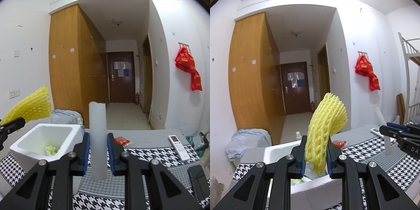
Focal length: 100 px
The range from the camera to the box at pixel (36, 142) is 0.3 metres.
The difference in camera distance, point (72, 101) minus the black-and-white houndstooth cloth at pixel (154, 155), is 1.2 metres.
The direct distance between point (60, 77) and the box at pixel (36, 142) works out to 1.4 metres.
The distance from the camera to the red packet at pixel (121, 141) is 0.4 metres.
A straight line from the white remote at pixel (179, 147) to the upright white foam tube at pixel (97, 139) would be 0.4 metres long.
